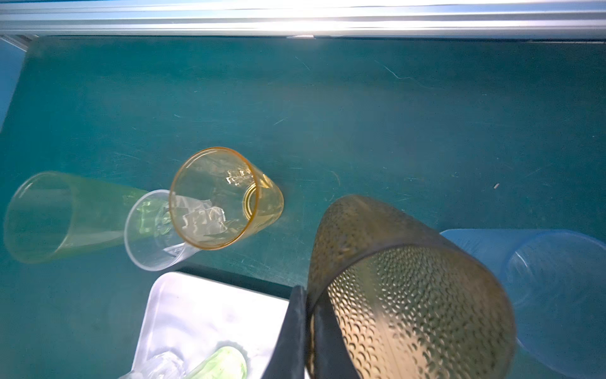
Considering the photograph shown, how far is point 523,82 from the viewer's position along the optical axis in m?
0.290

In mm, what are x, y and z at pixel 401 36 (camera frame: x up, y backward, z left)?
(167, -265, -124)

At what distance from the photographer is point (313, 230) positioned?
11.80 inches

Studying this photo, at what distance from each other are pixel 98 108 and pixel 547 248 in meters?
0.612

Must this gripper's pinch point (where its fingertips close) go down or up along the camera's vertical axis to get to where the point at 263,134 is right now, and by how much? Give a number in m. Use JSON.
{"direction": "up", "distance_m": 0.117}

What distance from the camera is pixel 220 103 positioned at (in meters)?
0.351

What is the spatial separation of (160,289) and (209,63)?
1.141 feet

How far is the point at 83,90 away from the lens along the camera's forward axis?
39.7 cm

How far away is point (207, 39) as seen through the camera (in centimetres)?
37.5

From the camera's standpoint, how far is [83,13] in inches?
12.71

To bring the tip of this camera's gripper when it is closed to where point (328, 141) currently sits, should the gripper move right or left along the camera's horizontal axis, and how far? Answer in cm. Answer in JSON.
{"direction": "right", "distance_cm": 3.8}

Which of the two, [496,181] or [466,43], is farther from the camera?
[466,43]

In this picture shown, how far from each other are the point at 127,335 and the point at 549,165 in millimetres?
624

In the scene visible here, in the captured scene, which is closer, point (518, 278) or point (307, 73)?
point (518, 278)

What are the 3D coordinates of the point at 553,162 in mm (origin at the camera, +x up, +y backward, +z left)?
(20, -270, -320)

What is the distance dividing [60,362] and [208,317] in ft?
0.819

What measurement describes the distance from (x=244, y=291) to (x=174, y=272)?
108 millimetres

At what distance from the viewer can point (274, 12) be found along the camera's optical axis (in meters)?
0.276

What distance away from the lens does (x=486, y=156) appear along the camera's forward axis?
0.283 m

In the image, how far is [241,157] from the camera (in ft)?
0.600

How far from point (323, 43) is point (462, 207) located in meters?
0.302

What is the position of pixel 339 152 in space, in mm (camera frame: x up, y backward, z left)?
(38, -311, -55)

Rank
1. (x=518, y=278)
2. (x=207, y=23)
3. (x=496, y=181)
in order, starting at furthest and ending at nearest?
(x=207, y=23), (x=496, y=181), (x=518, y=278)

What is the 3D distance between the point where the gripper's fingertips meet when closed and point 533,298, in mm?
161

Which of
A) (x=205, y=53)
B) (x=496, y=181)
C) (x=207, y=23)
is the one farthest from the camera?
(x=205, y=53)

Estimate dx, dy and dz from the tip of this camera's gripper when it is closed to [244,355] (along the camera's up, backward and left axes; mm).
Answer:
(-170, -191, 79)

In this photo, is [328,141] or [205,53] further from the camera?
[205,53]
